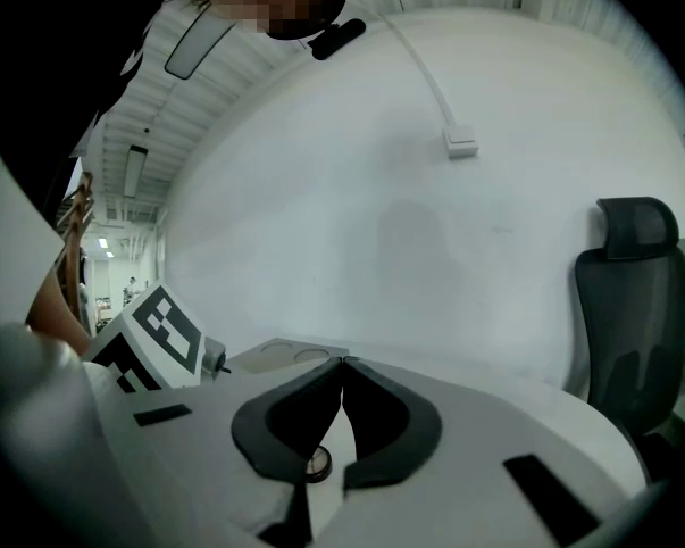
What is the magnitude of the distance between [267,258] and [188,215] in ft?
4.261

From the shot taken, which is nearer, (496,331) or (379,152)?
(496,331)

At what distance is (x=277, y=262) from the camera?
0.674 m

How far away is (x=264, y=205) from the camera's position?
70.6 cm

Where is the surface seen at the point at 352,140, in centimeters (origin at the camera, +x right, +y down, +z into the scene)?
(3.5, -46.3, 50.4)

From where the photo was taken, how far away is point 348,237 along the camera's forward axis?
20.91 inches

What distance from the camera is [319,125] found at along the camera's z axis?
56.1 centimetres

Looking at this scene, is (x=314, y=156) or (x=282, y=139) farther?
(x=282, y=139)

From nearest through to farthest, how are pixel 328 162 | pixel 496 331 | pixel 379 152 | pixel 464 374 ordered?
pixel 464 374 < pixel 496 331 < pixel 379 152 < pixel 328 162

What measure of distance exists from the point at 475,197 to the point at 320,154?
1.766 ft

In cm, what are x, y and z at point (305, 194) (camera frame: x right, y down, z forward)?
(-14.1, -29.6, 60.1)

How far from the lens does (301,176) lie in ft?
1.989

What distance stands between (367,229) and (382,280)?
0.159 m

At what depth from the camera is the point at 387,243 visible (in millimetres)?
477

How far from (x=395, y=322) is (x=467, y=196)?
404 mm

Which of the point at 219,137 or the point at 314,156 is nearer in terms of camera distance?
the point at 314,156

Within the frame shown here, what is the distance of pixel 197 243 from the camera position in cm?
109.1

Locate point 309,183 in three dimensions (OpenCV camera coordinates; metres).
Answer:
(-0.124, -0.338, 0.590)

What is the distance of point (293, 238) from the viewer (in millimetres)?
631

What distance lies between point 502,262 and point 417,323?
28.3 centimetres

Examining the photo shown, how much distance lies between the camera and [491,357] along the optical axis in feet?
1.169

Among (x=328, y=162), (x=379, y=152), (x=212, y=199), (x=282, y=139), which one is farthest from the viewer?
(x=212, y=199)

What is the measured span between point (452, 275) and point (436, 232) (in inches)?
4.80
